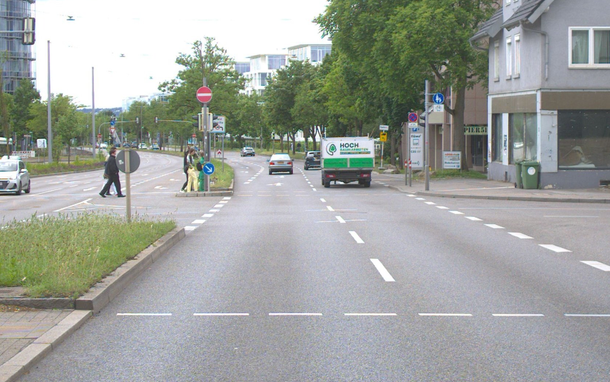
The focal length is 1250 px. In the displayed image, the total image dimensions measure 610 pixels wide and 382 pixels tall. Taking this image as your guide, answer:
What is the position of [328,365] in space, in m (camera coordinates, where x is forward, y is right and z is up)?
(9.03, 0.17, -1.25)

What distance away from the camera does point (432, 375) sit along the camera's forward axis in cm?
867

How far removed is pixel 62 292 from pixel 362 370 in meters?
4.01

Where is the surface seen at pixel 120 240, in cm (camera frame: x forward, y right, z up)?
(1662, -245, -66)

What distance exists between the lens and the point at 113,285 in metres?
12.9

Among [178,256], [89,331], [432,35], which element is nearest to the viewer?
[89,331]

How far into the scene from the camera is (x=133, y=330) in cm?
1072

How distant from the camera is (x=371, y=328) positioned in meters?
10.9

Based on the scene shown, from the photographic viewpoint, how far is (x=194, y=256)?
1768 centimetres

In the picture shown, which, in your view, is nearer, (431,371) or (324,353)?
(431,371)

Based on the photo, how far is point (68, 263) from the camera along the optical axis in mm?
12713

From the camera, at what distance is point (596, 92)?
4519 centimetres

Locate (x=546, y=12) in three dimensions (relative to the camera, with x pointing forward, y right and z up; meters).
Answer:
(44.52, 8.62, 6.29)

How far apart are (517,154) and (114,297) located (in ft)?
135

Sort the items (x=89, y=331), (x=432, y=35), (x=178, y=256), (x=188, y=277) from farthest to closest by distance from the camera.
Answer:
(x=432, y=35)
(x=178, y=256)
(x=188, y=277)
(x=89, y=331)

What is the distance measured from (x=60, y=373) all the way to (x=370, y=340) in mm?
2827

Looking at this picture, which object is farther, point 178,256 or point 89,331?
point 178,256

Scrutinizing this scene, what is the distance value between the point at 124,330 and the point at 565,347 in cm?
370

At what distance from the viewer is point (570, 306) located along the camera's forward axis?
12734 millimetres

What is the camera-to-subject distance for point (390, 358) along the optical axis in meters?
9.39

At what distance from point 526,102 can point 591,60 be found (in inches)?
191

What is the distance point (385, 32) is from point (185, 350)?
54.8 metres
